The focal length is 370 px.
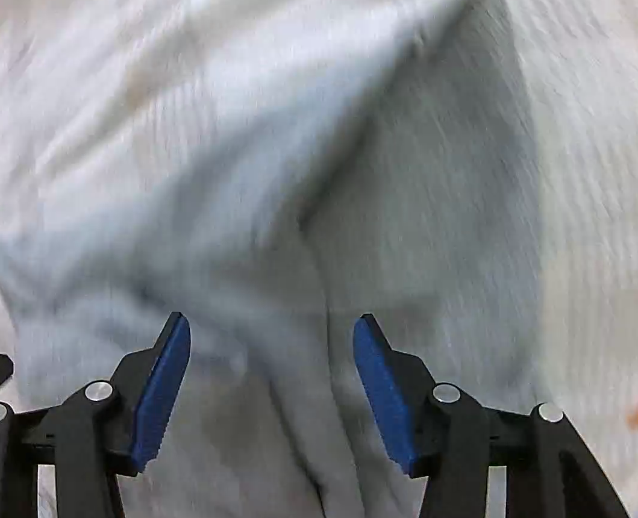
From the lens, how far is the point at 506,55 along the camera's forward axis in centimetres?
14.0

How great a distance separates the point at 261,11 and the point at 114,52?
131 mm

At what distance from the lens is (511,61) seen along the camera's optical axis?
0.14 m

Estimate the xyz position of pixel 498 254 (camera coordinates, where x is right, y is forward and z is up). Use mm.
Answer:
(84, 159, 1)

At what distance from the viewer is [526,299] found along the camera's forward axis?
157 mm

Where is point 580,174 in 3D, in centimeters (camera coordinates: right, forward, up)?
(12.5, 13.9, 3.5)

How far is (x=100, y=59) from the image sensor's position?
22.4 cm

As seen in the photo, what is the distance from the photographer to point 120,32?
0.698ft

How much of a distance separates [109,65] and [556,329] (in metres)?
0.34

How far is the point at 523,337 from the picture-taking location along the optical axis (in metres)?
0.16

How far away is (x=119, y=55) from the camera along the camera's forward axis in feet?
0.71

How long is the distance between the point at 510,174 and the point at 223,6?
7.35 inches

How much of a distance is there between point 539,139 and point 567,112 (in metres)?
0.02

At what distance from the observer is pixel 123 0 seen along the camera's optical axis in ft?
0.68

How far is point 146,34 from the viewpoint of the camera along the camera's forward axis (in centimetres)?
20.5

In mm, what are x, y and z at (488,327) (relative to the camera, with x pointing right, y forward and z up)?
(83, 165, -34)
